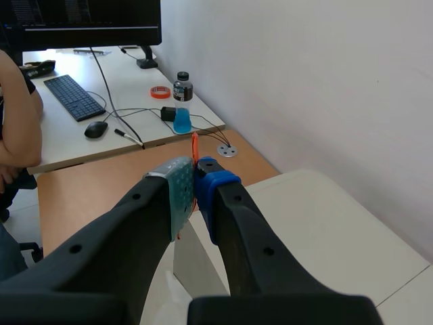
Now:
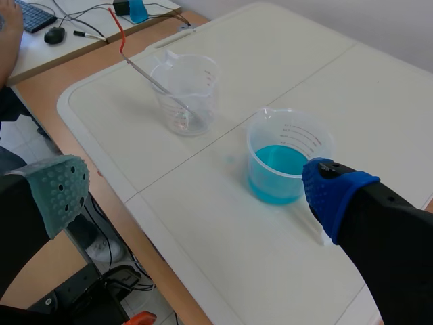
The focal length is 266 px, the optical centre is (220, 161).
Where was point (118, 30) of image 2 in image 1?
[157, 137]
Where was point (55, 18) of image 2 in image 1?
[104, 111]
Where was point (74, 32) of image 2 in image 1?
[115, 130]
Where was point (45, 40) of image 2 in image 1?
[85, 133]
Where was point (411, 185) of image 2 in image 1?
out of view
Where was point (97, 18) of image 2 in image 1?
[141, 120]
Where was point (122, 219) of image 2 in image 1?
out of view
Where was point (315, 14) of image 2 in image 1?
[367, 187]
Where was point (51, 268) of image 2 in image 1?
out of view
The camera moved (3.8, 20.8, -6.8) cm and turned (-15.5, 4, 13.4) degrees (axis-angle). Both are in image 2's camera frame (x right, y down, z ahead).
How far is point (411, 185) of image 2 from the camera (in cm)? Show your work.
In image 1: out of view, so can't triangulate
Estimated depth ≈ 34.0 cm
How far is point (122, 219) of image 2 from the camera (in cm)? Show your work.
In image 1: out of view, so can't triangulate
Estimated depth ≈ 55.3 cm
